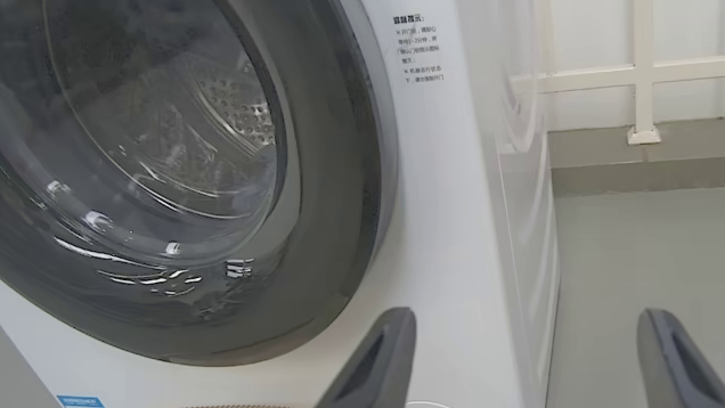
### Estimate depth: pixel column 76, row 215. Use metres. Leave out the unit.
0.599

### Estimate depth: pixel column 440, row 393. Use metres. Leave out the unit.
0.538

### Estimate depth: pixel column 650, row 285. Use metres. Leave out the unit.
0.807

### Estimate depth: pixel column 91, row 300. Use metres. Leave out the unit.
0.587

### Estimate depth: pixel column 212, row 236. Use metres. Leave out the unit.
0.561

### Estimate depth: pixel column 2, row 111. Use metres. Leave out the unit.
0.580

